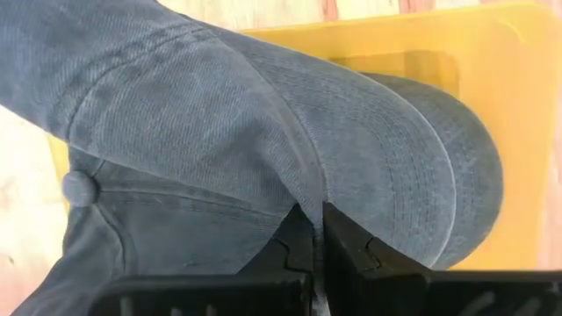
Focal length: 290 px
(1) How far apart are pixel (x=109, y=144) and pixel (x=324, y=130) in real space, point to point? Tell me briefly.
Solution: I'd say 0.090 m.
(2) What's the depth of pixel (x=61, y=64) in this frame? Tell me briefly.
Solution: 0.115 m or so.
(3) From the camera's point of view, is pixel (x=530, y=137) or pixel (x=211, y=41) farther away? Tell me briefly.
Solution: Farther: pixel (x=530, y=137)
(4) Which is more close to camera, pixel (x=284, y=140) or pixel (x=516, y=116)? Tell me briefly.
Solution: Pixel (x=284, y=140) is closer to the camera.
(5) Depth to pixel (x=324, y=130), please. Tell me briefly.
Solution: 0.121 m from the camera.
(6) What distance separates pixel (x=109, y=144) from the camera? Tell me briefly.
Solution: Somewhere near 0.118 m.
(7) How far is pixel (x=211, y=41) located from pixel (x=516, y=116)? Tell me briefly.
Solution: My estimate is 0.198 m.
